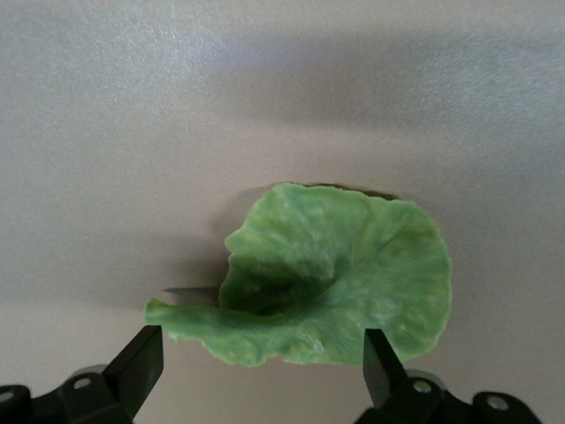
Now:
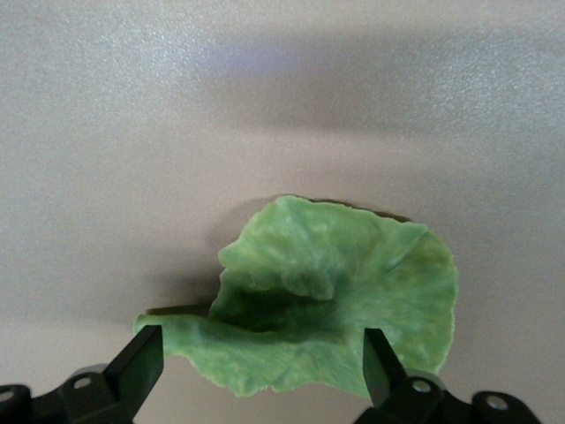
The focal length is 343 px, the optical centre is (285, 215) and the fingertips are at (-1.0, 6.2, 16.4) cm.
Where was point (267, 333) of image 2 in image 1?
[274, 315]
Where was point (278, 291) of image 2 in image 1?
[282, 272]
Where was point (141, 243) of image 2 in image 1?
[152, 228]
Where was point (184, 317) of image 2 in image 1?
[192, 308]
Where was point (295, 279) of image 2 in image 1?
[297, 261]
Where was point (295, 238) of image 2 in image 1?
[294, 222]
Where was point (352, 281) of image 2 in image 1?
[350, 259]
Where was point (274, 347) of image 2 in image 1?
[281, 325]
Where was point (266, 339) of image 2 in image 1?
[273, 320]
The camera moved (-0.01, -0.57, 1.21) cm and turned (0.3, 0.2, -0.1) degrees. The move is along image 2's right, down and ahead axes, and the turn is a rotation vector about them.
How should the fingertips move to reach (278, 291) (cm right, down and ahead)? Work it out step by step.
Match in image 1: (282, 272)
Lens distortion: small
Without the rotation = (282, 272) rotated by (-0.3, -0.2, 0.1) degrees = (281, 274)
Parallax in y = 274 - 291 = -17 px
Pixels from centre = 274 - 215 = 59 px
Depth = (focal length × move down - pixels from centre × move ahead) / parallax = (343 × (-0.57) - 59 × 1.21) / (-17) = (-195.51 - 71.39) / (-17) = -266.9 / (-17) = 15.7 cm
Right of the camera = (x - centre x) × depth / focal length = (278 - 285) × 15.7 / 343 = -0.3 cm
Down from the camera = (y - centre y) × depth / focal length = (291 - 215) × 15.7 / 343 = 3.5 cm
Offset = (right, down, depth) - fingertips = (-0.3, 3.5, 15.7) - (-1.0, 6.2, 16.4) = (0.7, -2.7, -0.7) cm
Would closing now pinch that exact spot? no
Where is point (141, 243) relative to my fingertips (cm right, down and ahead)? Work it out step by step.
Match in image 1: (152, 228)
Lens distortion: small
Without the rotation = (152, 228) rotated by (-0.3, -0.2, 0.1) degrees = (151, 230)
Parallax in y = 230 - 243 = -13 px
Pixels from centre = 230 - 215 = 15 px
Depth = (focal length × move down - pixels from centre × move ahead) / parallax = (343 × (-0.57) - 15 × 1.21) / (-13) = (-195.51 - 18.15) / (-13) = -213.66 / (-13) = 16.4 cm
Right of the camera = (x - centre x) × depth / focal length = (141 - 285) × 16.4 / 343 = -6.9 cm
Down from the camera = (y - centre y) × depth / focal length = (243 - 215) × 16.4 / 343 = 1.3 cm
Offset = (right, down, depth) - fingertips = (-6.9, 1.3, 16.4) - (-1.0, 6.2, 16.4) = (-5.9, -4.9, 0.0) cm
Would closing now pinch that exact spot? no
